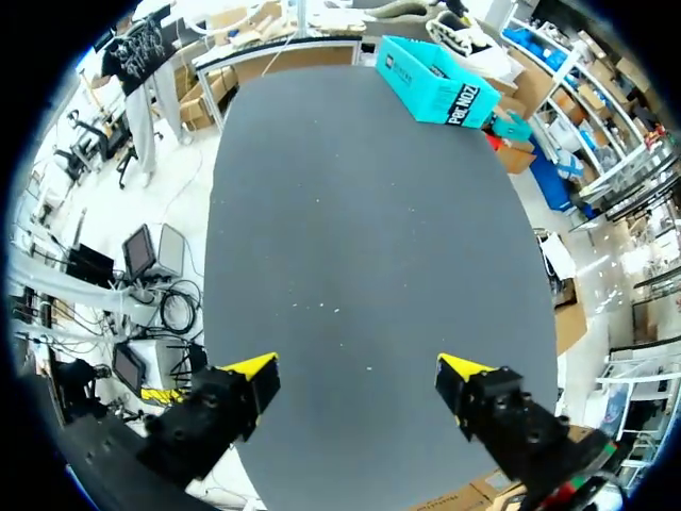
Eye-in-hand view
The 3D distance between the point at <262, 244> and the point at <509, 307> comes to 457 mm.
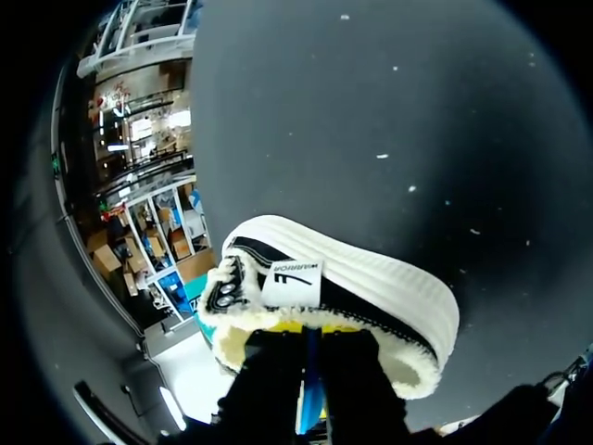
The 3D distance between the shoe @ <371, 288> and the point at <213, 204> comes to 378 mm.
